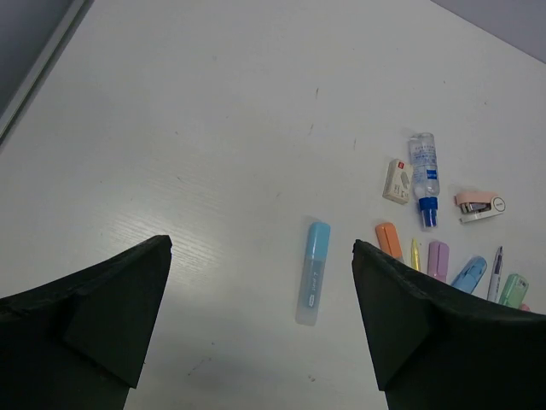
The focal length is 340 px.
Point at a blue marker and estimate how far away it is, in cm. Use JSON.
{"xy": [319, 231], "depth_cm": 39.3}
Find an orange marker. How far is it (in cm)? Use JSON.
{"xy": [389, 243], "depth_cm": 41.6}
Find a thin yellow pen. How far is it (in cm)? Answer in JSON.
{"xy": [415, 260], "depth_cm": 43.3}
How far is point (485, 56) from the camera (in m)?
0.559
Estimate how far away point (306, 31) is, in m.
0.473
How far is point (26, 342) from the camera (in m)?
0.064
